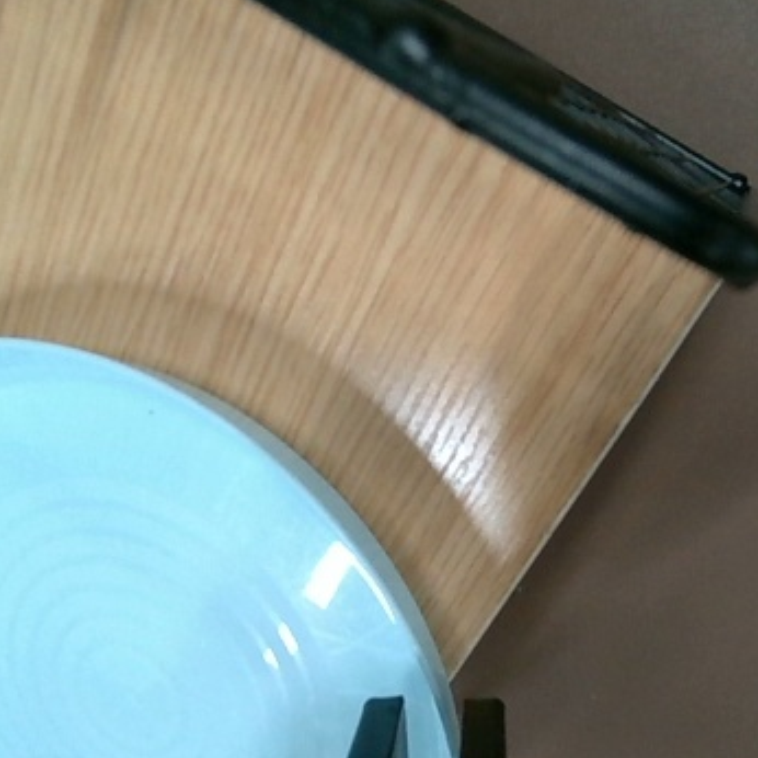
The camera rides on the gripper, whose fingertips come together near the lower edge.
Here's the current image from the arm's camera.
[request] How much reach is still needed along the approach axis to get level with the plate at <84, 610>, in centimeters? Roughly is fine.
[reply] About 4 centimeters
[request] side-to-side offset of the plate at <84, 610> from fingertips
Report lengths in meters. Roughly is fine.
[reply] 0.08 meters left
